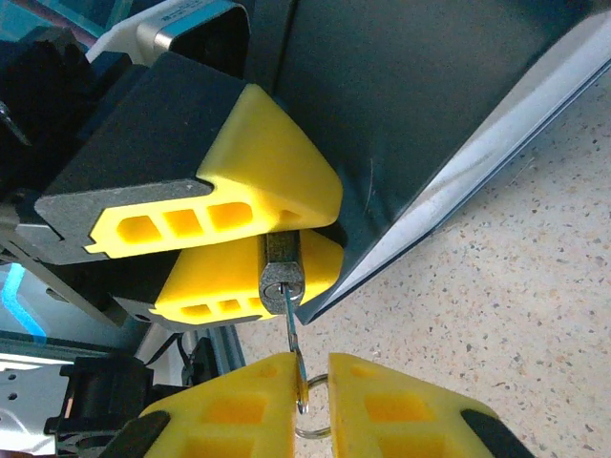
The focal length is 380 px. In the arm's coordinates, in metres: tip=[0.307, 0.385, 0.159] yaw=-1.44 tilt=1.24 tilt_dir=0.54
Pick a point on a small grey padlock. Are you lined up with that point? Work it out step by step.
Small grey padlock: at (282, 272)
Spot straight below the gripper: (555, 420)
Gap right in the image ≈ -0.001 m
Gap up in the image ≈ 0.024 m
Image right, in the arm's axes = (cos(yaw), sin(yaw)) = (cos(-1.44), sin(-1.44)) = (0.130, -0.991)
Image up, in the arm's axes = (-sin(yaw), cos(yaw)) = (0.991, 0.130)
Move = gap right × image right + gap up × image up = -0.001 × (0.130, -0.991) + 0.024 × (0.991, 0.130) = (0.024, 0.004) m
Goal = tip + move = (0.307, 0.385) + (0.024, 0.004) = (0.331, 0.389) m
Distance to move = √(0.024² + 0.004²) = 0.024 m
Lined up (within 0.02 m)? 0.024 ≥ 0.02, so no
